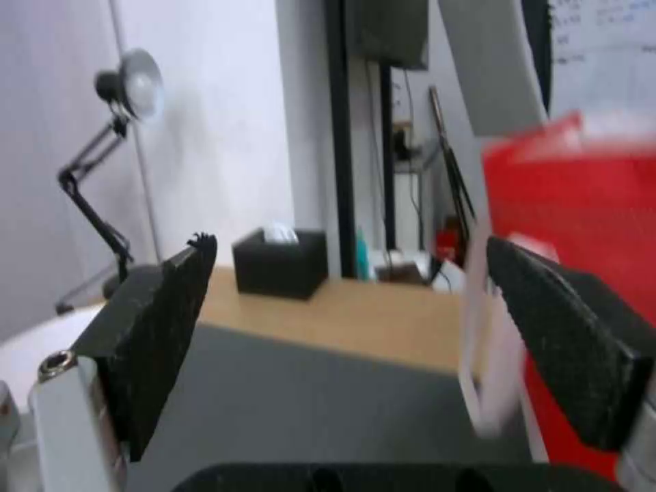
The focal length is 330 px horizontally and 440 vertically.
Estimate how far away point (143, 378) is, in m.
0.083
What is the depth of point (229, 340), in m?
0.653
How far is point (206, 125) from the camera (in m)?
0.918
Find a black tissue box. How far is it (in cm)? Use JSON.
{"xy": [283, 270], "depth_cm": 76.4}
